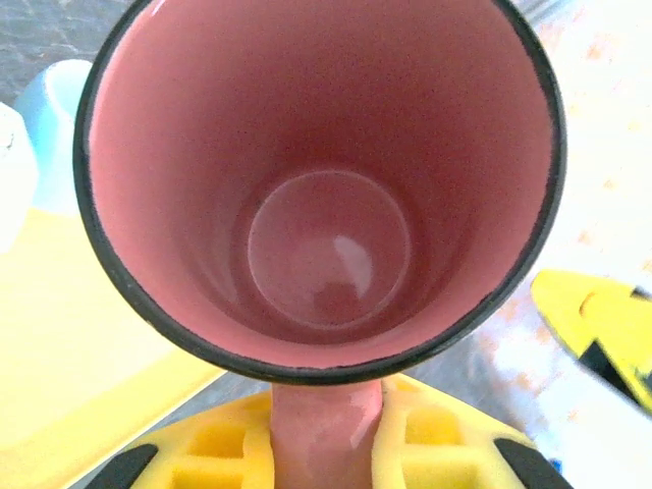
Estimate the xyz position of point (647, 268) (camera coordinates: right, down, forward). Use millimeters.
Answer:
(503, 35, 611)

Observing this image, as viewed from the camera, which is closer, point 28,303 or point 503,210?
point 503,210

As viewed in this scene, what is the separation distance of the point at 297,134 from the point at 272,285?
47 mm

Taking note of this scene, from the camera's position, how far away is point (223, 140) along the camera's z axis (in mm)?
102

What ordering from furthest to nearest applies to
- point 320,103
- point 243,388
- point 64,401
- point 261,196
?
point 243,388
point 64,401
point 261,196
point 320,103

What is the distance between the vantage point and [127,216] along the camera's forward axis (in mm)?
69

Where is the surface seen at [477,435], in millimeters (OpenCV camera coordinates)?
(25, 31, 64)

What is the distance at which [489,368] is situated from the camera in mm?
719

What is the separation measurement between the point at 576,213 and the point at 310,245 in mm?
705

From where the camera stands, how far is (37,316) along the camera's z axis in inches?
11.28

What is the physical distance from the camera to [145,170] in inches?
3.05

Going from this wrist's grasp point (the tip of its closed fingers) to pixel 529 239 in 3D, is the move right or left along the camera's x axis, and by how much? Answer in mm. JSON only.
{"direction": "right", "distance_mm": 31}

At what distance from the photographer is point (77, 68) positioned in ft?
0.857

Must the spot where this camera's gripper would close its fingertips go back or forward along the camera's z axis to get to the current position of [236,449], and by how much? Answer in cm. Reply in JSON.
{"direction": "back", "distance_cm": 2.2}

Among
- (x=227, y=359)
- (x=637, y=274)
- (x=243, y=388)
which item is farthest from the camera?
(x=637, y=274)

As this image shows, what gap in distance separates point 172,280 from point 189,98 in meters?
0.040

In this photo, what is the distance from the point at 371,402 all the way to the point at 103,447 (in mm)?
295

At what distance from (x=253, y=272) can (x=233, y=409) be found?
54 mm

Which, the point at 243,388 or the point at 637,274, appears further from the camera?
the point at 637,274

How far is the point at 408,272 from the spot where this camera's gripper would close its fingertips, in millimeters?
47

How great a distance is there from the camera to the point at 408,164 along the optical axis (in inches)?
4.44

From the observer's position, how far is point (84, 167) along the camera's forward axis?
61mm

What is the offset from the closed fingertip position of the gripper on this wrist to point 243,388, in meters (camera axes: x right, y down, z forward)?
(-0.074, 0.101, 0.285)

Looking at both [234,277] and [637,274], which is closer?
[234,277]

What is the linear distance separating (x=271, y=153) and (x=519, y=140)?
2.75 inches

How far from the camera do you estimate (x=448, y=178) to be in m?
0.097

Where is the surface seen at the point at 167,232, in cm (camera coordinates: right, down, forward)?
(-3.2, -0.3, 8.2)
